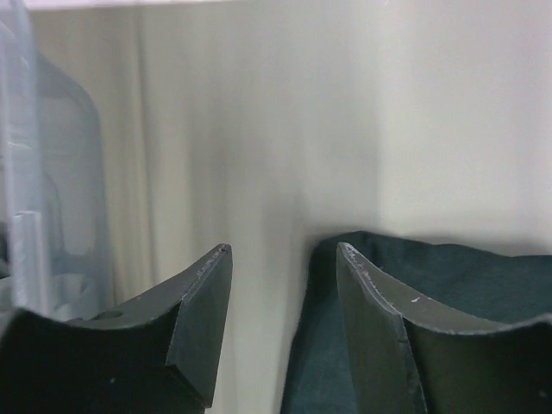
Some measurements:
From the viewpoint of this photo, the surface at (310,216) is 7.1 inches away.
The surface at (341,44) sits 6.9 inches from the camera.
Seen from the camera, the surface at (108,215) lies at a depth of 7.3 inches.
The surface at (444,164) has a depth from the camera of 6.9 inches.
